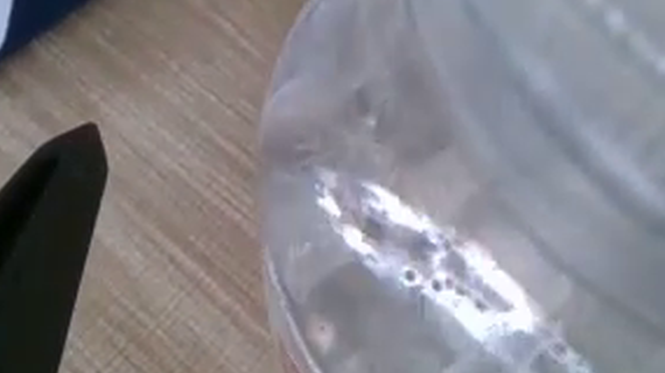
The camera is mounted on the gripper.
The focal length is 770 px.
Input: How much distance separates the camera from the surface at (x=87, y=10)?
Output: It's about 0.237 m away.
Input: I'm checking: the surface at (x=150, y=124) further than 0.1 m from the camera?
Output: yes
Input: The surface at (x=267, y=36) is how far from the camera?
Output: Maybe 0.238 m.
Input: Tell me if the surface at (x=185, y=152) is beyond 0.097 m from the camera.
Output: yes
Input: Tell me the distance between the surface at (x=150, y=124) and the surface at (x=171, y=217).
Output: 0.030 m
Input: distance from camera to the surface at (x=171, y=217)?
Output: It's about 0.216 m away.
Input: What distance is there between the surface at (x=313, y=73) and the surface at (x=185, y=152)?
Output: Estimated: 0.045 m.
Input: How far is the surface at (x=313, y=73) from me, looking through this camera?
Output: About 0.231 m from the camera.
